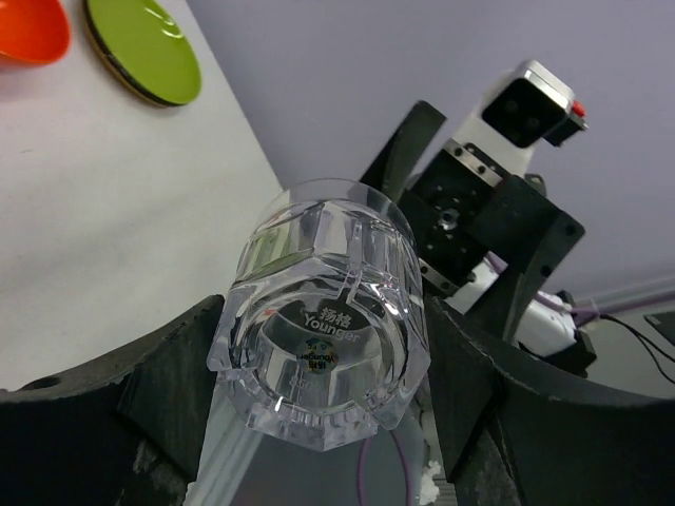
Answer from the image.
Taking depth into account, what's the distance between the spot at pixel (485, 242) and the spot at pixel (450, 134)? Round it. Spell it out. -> forty-five centimetres
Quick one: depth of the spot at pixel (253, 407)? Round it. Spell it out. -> fourteen centimetres
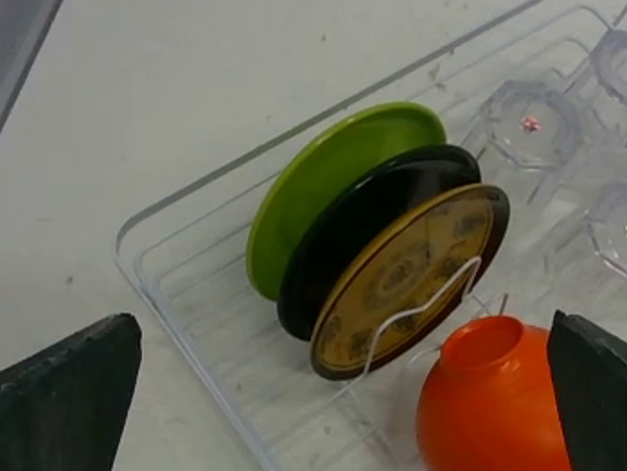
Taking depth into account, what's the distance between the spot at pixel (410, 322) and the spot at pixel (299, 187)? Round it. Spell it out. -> twelve centimetres
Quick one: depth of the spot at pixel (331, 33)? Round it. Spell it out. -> fifty-eight centimetres
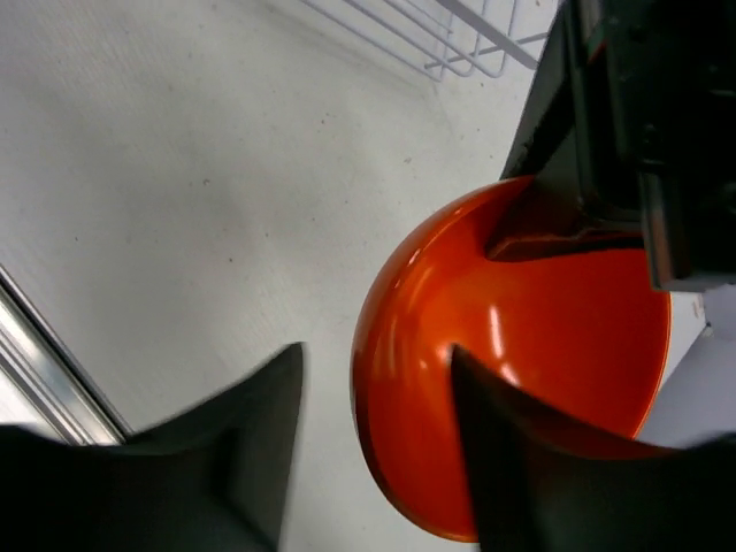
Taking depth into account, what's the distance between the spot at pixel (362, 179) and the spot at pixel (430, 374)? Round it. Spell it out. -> twenty-two centimetres
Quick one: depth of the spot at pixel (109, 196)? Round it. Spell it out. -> twenty-five centimetres
